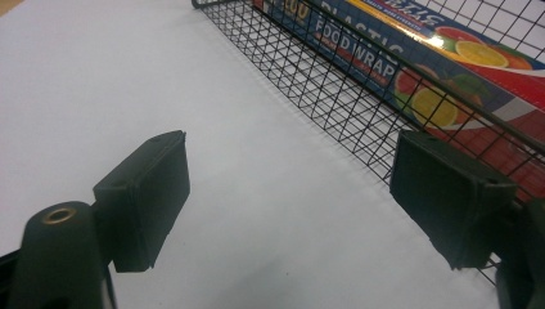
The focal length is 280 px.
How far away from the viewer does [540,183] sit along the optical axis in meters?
0.15

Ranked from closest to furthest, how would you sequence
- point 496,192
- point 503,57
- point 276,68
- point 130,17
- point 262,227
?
1. point 496,192
2. point 262,227
3. point 503,57
4. point 276,68
5. point 130,17

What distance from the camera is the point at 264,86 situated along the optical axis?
22.9cm

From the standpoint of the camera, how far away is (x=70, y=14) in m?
0.28

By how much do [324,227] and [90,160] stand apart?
0.474 feet

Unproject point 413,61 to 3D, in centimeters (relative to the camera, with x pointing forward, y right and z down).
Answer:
(18.8, 9.7, -6.3)

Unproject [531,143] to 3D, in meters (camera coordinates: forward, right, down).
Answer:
(0.097, 0.091, -0.004)

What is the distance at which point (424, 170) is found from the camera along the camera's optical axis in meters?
0.09

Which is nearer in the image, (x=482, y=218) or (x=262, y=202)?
(x=482, y=218)

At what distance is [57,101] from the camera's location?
0.20 m

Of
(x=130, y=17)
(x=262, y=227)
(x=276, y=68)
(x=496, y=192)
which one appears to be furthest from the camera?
(x=130, y=17)

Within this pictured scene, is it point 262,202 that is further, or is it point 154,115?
point 154,115

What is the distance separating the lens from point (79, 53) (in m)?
0.24

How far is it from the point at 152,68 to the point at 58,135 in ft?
0.29

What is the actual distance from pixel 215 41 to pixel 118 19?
0.343ft

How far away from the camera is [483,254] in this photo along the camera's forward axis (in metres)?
0.08

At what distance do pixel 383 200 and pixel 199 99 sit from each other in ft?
0.48

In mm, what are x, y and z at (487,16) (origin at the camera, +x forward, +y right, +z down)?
(355, 278, -177)

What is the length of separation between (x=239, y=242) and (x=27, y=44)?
26.0cm

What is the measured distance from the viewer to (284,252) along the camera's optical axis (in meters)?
0.14

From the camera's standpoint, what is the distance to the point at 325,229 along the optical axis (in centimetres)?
15.2

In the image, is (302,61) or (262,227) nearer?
(262,227)

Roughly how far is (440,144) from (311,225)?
0.08m
